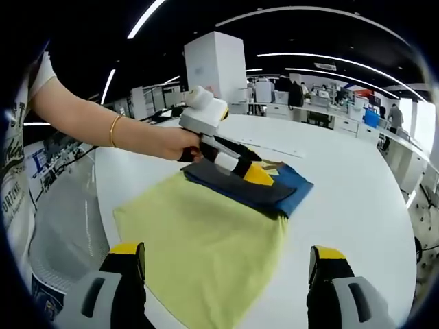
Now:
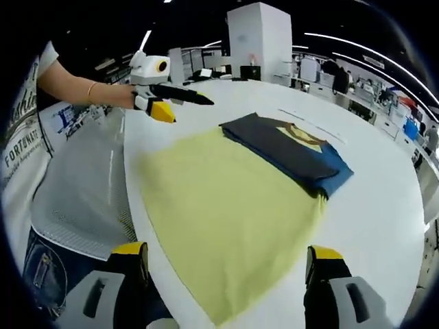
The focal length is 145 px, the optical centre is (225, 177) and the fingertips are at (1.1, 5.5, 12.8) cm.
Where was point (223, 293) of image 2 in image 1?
[208, 317]
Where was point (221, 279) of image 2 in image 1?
[204, 306]
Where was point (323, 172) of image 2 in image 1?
[281, 194]
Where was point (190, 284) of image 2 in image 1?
[178, 313]
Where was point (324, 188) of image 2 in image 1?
[283, 209]
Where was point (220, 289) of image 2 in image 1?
[205, 314]
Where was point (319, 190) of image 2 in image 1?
[279, 212]
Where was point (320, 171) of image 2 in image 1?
[278, 194]
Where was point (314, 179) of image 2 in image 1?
[272, 203]
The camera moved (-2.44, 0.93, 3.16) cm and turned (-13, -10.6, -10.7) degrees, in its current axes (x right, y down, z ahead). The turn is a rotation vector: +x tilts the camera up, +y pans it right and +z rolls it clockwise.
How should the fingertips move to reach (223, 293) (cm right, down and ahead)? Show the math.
Match in image 1: (208, 317)
Lens distortion: too large to triangulate
Depth by eye ≈ 12.9 cm
Right of the camera ≈ -0.2 cm
Down from the camera ≈ 13.5 cm
Offset = (right, down, depth) − fingertips = (-0.2, 13.5, 12.9) − (1.1, 5.5, 12.8) = (-1.3, 8.0, 0.1) cm
Between the fingers? no
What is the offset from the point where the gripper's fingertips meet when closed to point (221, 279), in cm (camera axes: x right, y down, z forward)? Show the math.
Match in image 1: (204, 306)
Lens distortion: too large to triangulate
Depth by eye ≈ 14.2 cm
Right of the camera ≈ -0.4 cm
Down from the camera ≈ 12.3 cm
Offset = (right, down, depth) − fingertips = (-0.4, 12.3, 14.2) − (1.1, 5.5, 12.8) = (-1.5, 6.8, 1.4) cm
Between the fingers? no
